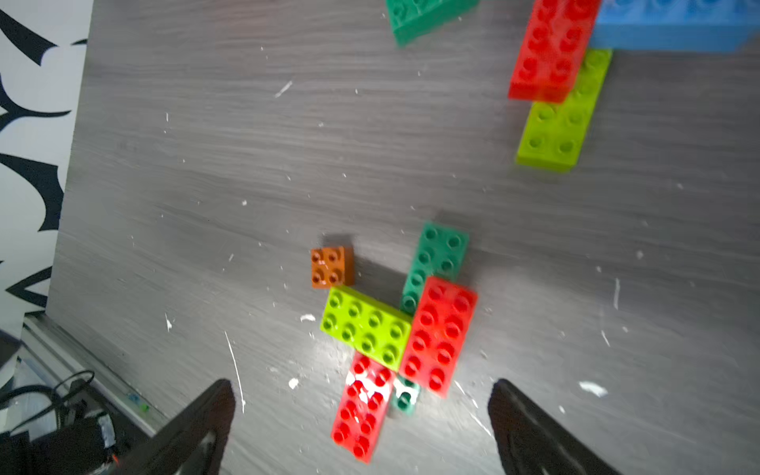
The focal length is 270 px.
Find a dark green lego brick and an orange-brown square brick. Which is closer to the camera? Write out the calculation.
Dark green lego brick: pixel (441, 248), depth ≈ 18.6 cm
Orange-brown square brick: pixel (331, 261), depth ≈ 21.8 cm
Depths: 18.6 < 21.8
Answer: dark green lego brick
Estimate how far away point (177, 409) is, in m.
0.323
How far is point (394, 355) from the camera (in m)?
0.175
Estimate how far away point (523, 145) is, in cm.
16.8
